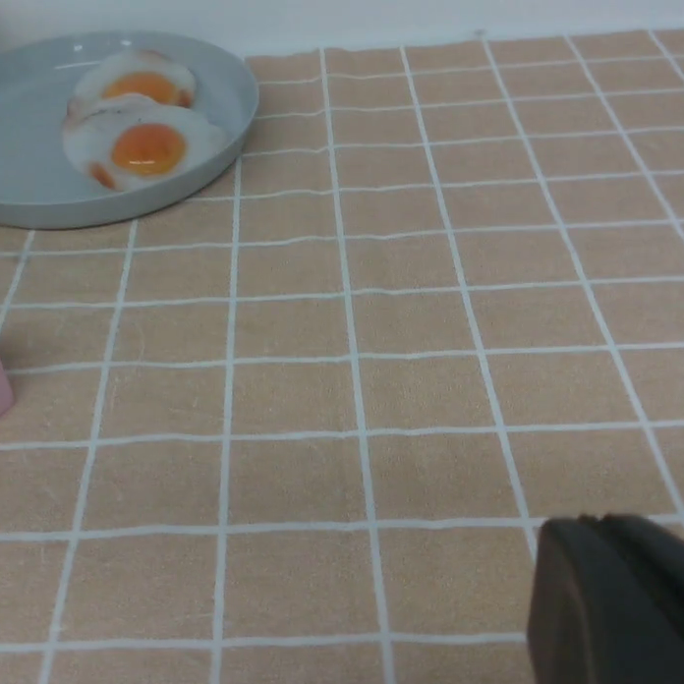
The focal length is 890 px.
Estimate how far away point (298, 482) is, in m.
0.300
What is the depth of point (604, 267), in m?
0.372
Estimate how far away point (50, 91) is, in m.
0.522
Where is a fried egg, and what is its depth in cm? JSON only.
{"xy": [134, 141], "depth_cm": 45.3}
